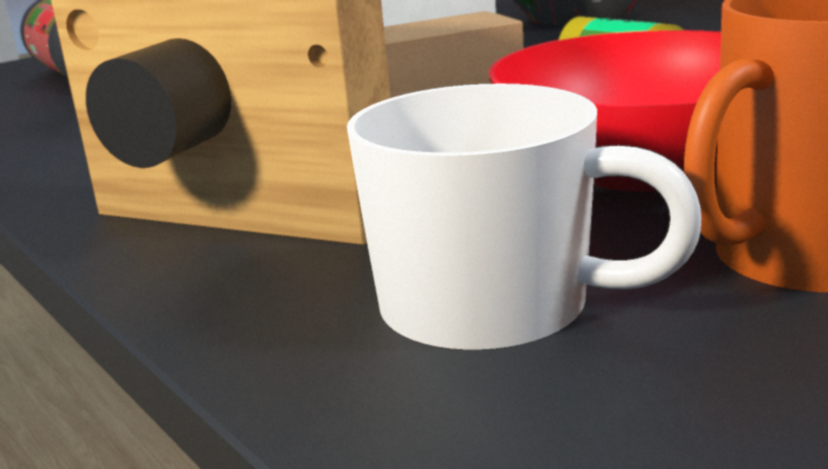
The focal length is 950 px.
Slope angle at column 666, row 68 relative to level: 62 degrees
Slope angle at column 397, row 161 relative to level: 87 degrees
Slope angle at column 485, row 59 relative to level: 90 degrees
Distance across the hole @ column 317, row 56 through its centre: 1.0 cm
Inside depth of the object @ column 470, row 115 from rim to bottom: 6.8 cm
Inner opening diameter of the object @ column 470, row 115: 8.4 cm
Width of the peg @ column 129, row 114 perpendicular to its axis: 4.8 cm
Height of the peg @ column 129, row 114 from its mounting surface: 4.0 cm
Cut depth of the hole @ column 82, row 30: 0.5 cm
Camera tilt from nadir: 67 degrees
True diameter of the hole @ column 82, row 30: 2.0 cm
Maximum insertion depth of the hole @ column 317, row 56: 0.6 cm
